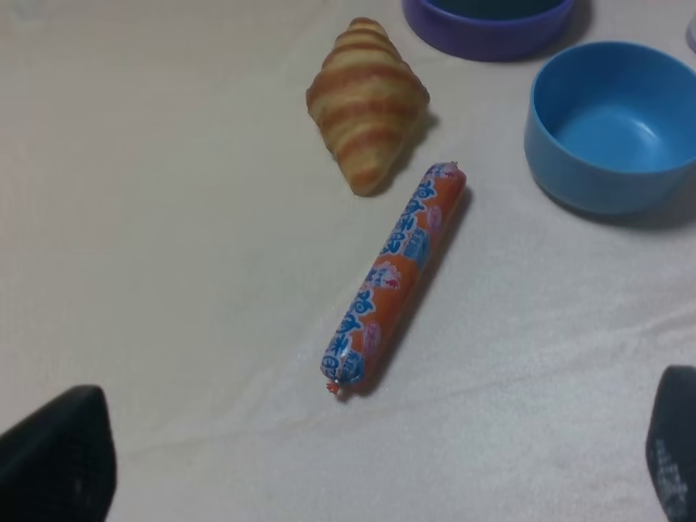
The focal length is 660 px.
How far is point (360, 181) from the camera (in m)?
0.441
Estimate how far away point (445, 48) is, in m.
0.518
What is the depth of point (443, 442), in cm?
36.0
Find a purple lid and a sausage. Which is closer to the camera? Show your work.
Purple lid: at (472, 38), depth ≈ 49.8 cm
Sausage: at (359, 343), depth ≈ 36.1 cm
Depths: 36.1 < 49.8
Answer: sausage
